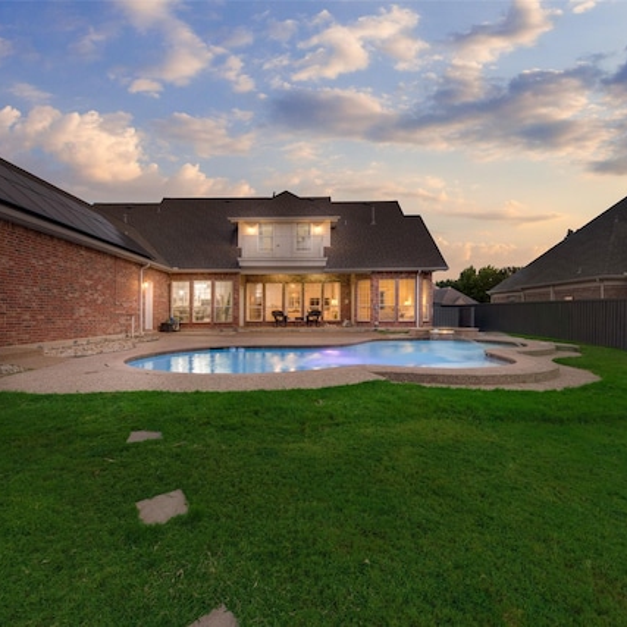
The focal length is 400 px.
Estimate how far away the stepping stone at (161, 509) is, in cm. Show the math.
Endpoints: (138, 517), (187, 501)
Physical span ≈ 36.4 cm
Span in the image = √((187 - 138)² + (517 - 501)²) = 52 px
Depth = focal length · physical span / span in the image = 400 · 36.4 / 52 = 280.0 cm
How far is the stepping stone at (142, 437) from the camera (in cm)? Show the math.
Endpoints: (126, 439), (162, 434)
Physical span ≈ 36.2 cm
Span in the image = √((162 - 126)² + (439 - 434)²) = 36 px
Depth = focal length · physical span / span in the image = 400 · 36.2 / 36 = 402.2 cm
